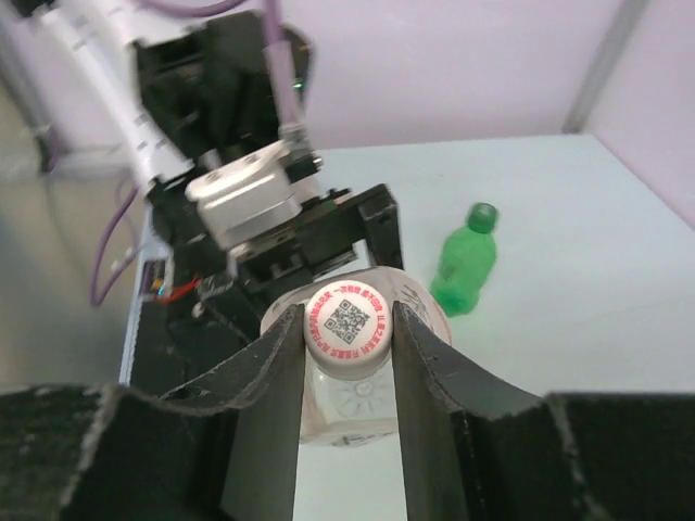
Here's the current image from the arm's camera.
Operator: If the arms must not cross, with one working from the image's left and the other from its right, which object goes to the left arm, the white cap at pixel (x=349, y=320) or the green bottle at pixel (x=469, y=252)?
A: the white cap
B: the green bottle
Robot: A
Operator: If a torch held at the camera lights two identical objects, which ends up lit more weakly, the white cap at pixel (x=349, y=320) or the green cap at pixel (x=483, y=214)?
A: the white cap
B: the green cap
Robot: B
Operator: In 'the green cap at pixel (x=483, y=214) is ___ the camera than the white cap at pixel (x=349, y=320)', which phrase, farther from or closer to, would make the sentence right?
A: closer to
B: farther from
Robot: B
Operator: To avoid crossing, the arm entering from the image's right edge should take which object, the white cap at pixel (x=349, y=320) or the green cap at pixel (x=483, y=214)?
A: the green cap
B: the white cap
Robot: A
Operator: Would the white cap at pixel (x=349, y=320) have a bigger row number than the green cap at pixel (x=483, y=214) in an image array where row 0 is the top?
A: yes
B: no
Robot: A
